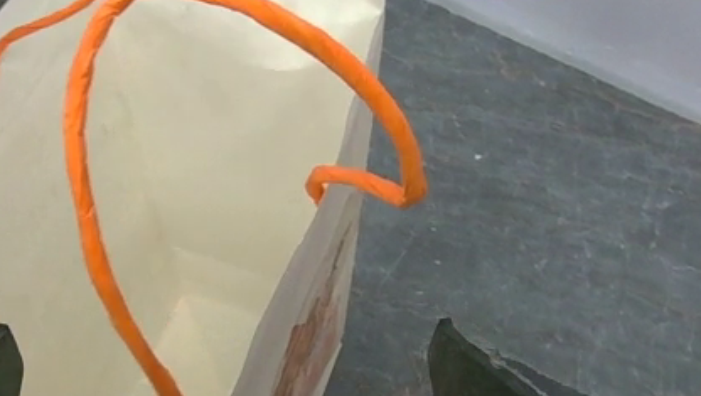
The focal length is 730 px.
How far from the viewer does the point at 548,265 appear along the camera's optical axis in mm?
506

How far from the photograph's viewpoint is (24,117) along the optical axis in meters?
0.244

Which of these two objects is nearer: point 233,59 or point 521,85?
point 233,59

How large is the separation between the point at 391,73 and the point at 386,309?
21.0 cm

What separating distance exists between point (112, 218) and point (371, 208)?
0.223 meters

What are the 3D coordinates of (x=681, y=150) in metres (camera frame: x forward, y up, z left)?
(0.572, 0.032, -0.234)

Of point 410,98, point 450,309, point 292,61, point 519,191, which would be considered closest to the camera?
point 292,61

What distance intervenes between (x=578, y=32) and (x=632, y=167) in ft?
0.423

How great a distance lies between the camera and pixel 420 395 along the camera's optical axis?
443 mm

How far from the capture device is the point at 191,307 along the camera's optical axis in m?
0.436

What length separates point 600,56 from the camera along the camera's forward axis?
62.2 centimetres

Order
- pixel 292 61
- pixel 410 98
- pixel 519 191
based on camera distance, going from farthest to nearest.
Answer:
pixel 410 98 → pixel 519 191 → pixel 292 61

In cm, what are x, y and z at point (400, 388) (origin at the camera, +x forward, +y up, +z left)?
(44.4, -11.6, -2.9)

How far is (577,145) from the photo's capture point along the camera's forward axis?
1.865ft

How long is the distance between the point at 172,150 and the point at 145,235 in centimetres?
7.1

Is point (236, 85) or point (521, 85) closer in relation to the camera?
point (236, 85)

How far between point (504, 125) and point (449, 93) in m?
0.049

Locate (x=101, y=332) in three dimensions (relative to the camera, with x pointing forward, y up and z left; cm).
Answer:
(36.6, -7.1, 13.1)

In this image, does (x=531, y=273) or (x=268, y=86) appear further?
(x=531, y=273)

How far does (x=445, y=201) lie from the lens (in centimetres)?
52.9

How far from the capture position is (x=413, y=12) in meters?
0.643

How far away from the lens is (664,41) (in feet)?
1.951

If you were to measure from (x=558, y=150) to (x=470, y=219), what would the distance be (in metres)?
0.093
